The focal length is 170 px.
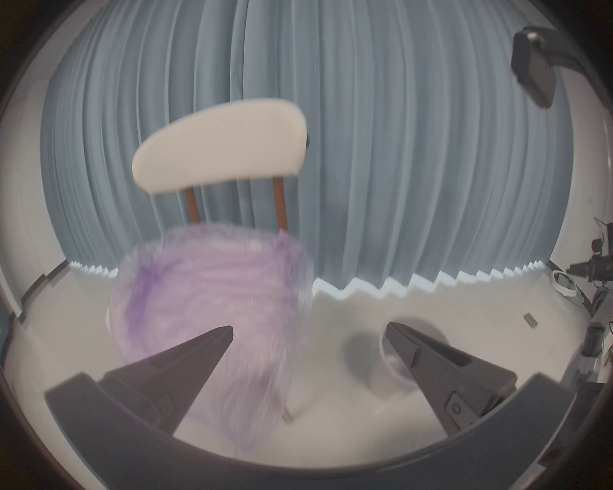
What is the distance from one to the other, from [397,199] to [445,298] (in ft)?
2.128

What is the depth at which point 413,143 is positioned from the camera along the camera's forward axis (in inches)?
21.04

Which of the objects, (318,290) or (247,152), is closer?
(247,152)

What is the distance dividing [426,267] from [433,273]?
0.057m

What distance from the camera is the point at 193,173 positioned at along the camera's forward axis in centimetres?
36.6

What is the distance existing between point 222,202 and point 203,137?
300 mm

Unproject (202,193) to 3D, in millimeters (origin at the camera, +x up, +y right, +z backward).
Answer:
(208, -420, -583)

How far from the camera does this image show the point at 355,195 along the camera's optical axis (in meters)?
0.605

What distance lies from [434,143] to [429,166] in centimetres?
9.7

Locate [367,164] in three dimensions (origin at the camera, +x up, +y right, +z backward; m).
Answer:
(0.307, 0.230, -0.572)

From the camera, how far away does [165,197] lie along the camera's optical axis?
1.974ft

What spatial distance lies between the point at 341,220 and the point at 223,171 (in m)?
0.489

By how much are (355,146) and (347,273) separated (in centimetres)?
55.0

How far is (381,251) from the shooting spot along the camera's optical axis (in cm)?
74.8

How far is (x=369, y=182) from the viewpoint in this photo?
63.2 cm

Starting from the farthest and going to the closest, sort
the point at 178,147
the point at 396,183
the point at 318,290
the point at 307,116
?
the point at 318,290
the point at 396,183
the point at 307,116
the point at 178,147

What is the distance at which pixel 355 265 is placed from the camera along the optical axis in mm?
815

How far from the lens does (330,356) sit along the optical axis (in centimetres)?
56.4

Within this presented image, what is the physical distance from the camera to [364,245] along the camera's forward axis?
0.795m

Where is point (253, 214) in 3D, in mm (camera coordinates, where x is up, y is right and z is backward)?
(120, -209, -622)

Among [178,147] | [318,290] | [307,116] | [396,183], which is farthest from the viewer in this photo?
[318,290]

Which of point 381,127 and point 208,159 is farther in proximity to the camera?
point 381,127

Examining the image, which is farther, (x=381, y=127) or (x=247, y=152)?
(x=381, y=127)
